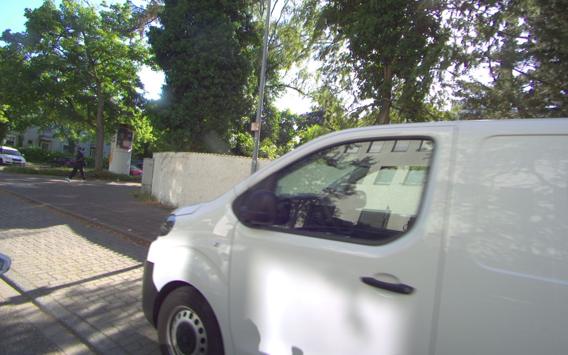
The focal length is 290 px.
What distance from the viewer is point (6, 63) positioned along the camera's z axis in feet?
48.0

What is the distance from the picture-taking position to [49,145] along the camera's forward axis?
1724 inches

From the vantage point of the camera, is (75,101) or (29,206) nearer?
(29,206)

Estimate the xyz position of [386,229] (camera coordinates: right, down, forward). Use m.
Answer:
(1.03, 0.43, 2.97)

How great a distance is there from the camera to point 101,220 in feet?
21.8

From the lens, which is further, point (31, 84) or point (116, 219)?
point (31, 84)

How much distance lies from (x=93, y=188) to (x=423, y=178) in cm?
1432

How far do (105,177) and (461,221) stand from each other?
19918 millimetres

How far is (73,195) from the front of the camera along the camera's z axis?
9.68 metres

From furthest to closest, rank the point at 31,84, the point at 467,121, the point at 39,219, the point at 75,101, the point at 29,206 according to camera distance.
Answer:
the point at 75,101, the point at 31,84, the point at 29,206, the point at 39,219, the point at 467,121

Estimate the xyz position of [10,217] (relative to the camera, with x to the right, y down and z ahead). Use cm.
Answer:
(-597, 68, 635)

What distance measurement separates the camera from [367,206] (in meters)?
1.63

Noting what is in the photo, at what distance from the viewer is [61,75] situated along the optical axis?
19351mm

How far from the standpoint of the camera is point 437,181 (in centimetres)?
119

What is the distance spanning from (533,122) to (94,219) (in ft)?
25.5

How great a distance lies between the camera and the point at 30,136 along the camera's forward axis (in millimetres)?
41889

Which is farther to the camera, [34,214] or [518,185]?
[34,214]

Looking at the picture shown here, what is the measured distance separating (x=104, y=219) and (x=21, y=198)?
3886mm

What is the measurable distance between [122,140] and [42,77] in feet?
18.5

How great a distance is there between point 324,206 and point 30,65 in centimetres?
1864

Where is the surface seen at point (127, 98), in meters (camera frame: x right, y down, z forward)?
(-10.34, -5.50, 19.17)

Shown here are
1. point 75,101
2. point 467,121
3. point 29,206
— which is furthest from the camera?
point 75,101

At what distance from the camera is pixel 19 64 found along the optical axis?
1385 cm
